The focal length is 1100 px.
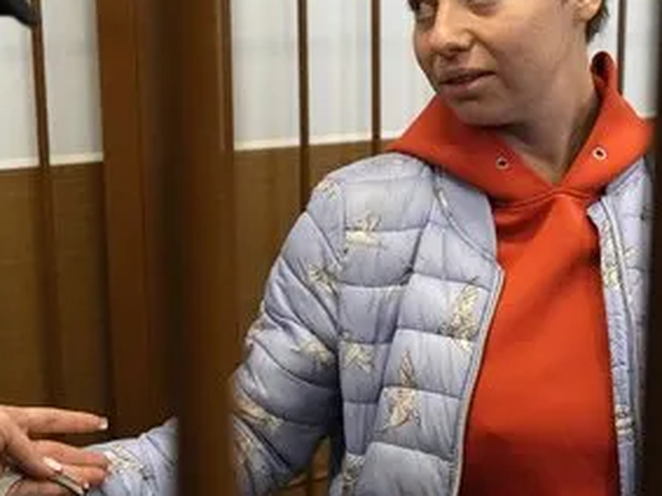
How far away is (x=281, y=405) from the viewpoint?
1.09 meters

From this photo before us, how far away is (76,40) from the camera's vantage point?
1.61 m

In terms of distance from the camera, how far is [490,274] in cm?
105

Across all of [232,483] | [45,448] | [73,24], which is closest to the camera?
[232,483]

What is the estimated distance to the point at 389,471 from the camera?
1037 millimetres

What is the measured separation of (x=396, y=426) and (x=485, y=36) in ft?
1.25

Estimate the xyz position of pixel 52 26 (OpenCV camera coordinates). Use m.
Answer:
(-0.41, -0.32, 1.58)

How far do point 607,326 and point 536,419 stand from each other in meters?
0.11

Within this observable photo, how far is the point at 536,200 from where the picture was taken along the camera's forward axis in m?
1.08

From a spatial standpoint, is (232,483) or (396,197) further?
(396,197)

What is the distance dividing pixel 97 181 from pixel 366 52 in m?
0.53

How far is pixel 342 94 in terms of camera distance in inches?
74.1

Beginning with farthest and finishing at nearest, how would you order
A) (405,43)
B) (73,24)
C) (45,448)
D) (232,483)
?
(405,43)
(73,24)
(45,448)
(232,483)

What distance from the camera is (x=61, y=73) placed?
5.29 feet

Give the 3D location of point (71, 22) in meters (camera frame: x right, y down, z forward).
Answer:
(-0.38, -0.33, 1.60)

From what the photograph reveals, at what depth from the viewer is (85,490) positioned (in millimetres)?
962

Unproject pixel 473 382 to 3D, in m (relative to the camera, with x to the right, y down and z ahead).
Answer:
(0.13, 0.12, 1.03)

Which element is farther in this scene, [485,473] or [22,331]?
[22,331]

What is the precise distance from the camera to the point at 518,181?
108cm

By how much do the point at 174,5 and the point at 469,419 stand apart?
76cm

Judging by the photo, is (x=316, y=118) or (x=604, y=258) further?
(x=316, y=118)

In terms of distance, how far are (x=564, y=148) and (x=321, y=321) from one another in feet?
1.02

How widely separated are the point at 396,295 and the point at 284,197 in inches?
31.4
